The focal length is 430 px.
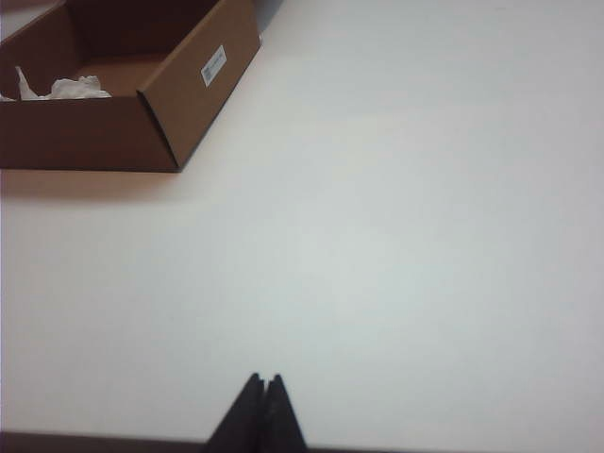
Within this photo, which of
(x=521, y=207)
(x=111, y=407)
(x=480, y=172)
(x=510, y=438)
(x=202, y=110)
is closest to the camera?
(x=510, y=438)

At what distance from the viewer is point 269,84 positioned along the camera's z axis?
1.186 feet

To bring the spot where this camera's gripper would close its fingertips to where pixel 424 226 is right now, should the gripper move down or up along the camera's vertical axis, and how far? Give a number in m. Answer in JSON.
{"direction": "up", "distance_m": 0.037}

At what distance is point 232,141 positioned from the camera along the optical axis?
314mm

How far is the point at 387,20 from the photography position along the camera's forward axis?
0.403 metres

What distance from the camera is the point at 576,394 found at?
0.528 feet

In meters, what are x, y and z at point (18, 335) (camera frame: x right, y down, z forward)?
(-0.152, 0.058, 0.226)

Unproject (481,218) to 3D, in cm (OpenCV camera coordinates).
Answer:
(9.1, -0.3, 22.5)

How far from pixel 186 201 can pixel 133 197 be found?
4.1 centimetres

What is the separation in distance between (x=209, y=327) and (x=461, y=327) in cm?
11.6

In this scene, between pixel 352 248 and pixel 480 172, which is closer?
pixel 352 248

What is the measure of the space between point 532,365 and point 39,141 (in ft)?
1.086

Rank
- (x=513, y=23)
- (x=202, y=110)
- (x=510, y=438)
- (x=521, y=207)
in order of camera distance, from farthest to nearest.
(x=513, y=23) → (x=202, y=110) → (x=521, y=207) → (x=510, y=438)

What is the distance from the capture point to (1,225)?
29.3 centimetres

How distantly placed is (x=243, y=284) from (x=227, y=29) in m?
0.231

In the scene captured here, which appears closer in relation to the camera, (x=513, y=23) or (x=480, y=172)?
(x=480, y=172)

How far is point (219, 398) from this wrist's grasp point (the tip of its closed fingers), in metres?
0.099

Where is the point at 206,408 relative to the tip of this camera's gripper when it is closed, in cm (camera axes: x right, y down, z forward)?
(-3.4, 4.0, 8.6)

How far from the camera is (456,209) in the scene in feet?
0.761

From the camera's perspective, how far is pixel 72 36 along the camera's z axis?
0.445m

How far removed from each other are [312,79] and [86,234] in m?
0.208

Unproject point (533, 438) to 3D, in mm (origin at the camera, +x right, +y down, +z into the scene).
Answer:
(81, 76, 154)

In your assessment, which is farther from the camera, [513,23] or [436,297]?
[513,23]

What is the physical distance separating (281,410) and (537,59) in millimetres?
328

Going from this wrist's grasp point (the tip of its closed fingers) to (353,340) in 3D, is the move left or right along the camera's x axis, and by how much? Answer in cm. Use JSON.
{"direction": "right", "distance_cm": 2.9}

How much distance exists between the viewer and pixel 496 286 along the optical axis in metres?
0.197

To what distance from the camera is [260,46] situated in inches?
16.36
